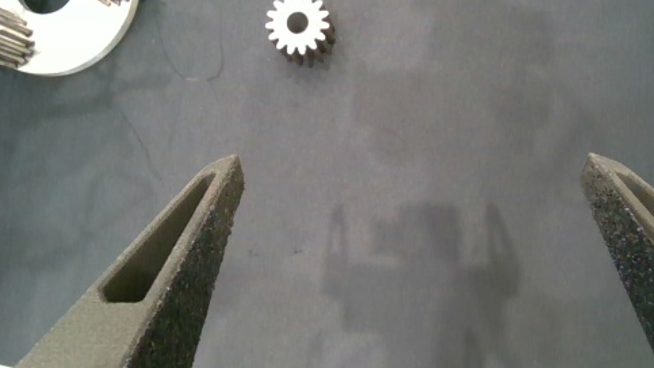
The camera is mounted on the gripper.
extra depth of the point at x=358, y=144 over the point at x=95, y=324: 0.228 metres
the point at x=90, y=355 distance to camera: 0.071 metres
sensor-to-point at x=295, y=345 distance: 0.306 metres
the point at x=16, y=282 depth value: 0.348 metres
